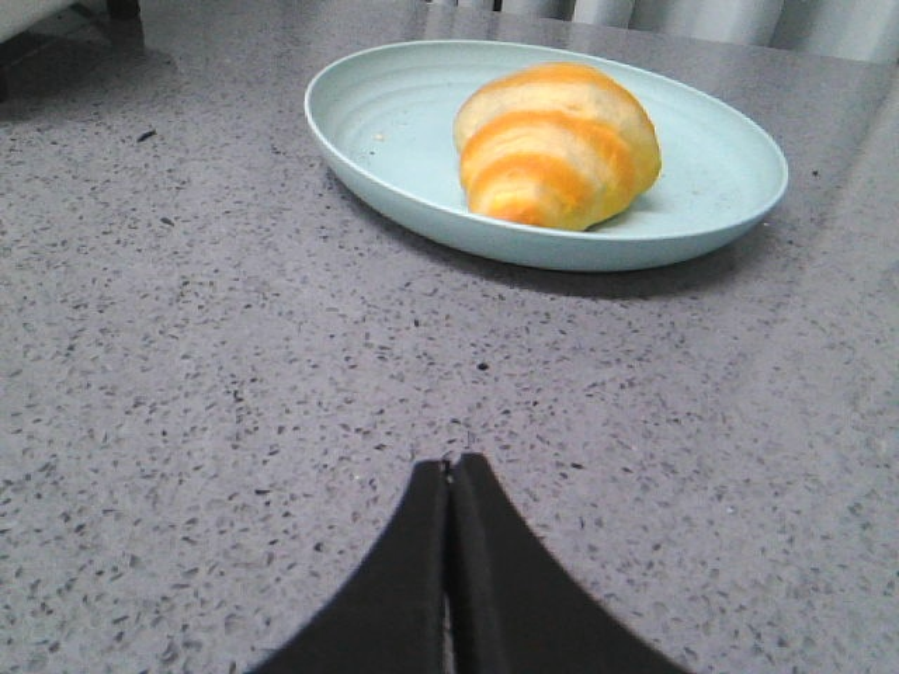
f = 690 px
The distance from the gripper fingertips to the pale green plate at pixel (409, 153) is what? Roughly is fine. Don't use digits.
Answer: twenty-two centimetres
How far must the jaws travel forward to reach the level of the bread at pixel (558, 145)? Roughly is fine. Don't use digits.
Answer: sixteen centimetres
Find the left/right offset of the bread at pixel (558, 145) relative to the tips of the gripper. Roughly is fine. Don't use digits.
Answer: four centimetres to the right
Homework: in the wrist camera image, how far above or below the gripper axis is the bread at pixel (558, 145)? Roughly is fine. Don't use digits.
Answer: four centimetres up
